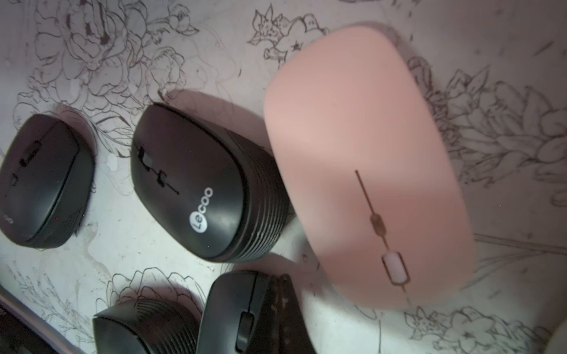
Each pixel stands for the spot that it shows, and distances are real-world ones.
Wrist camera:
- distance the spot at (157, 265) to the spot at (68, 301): 4.8 in
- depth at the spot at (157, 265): 5.6 in
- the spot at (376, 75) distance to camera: 2.8 in
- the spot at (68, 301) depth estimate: 7.1 in
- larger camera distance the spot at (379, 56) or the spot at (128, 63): the spot at (128, 63)
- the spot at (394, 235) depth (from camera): 2.8 in
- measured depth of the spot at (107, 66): 5.2 in
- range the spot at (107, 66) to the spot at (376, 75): 6.4 in
